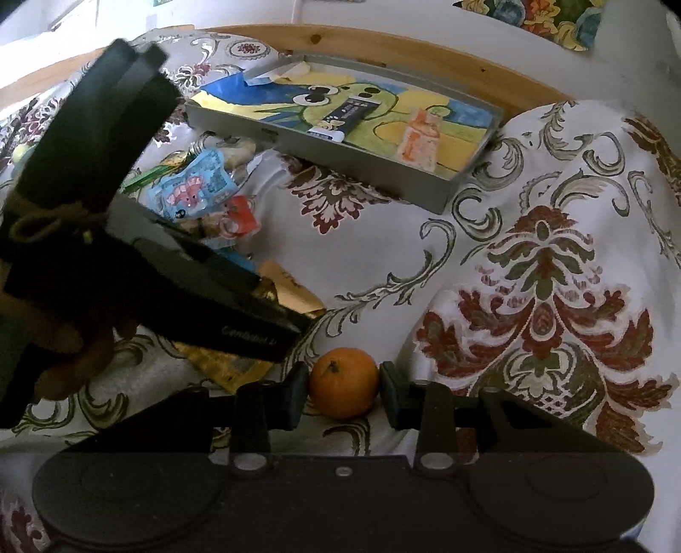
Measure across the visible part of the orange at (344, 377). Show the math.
Physical size ≈ 3.2 cm
Endpoints: (344, 347), (344, 420)
Apparent size = 420 − 347 = 73 px
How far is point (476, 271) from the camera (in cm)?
16.6
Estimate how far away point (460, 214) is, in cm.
24.4
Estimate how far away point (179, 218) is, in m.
0.266
